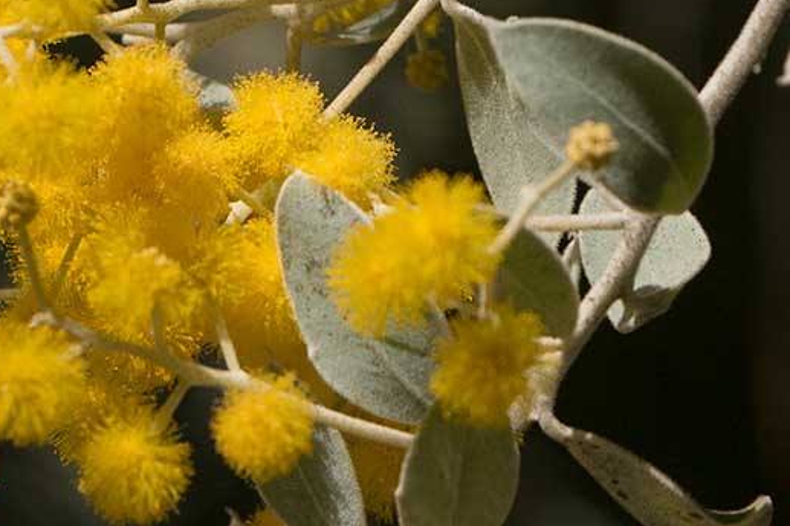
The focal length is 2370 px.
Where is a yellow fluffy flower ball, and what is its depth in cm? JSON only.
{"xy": [416, 254], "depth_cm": 20.5}
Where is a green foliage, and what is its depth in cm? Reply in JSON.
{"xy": [323, 321], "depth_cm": 22.2}
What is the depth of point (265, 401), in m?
0.22
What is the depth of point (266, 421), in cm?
21.6
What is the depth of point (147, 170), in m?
0.23
